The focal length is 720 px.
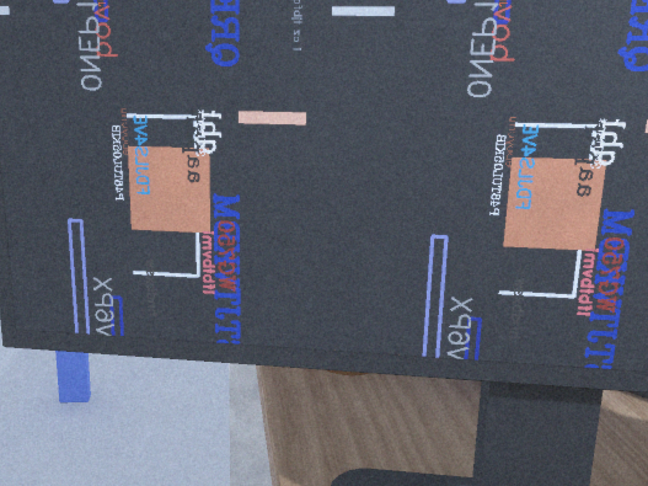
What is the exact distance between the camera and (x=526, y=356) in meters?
0.362

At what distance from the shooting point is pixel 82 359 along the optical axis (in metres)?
2.270

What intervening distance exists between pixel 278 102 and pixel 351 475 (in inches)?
10.26

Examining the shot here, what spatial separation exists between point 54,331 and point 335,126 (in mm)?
186

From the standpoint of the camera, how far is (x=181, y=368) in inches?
101.62

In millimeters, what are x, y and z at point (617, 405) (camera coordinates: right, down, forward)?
(237, 131, 607)

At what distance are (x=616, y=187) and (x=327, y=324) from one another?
149 millimetres

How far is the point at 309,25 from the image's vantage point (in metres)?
0.327

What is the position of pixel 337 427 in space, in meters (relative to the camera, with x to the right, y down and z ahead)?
(0.010, 0.140, 0.553)

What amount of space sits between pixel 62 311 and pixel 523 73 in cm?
25.8

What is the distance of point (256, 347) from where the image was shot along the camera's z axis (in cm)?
37.3

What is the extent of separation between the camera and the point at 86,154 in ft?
1.151

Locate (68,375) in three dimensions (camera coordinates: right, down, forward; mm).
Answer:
(-826, 429, 2277)

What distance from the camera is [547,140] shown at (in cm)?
33.4

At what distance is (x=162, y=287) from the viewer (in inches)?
14.44

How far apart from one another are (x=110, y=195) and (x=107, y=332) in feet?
0.246

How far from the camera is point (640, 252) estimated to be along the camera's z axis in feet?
1.131
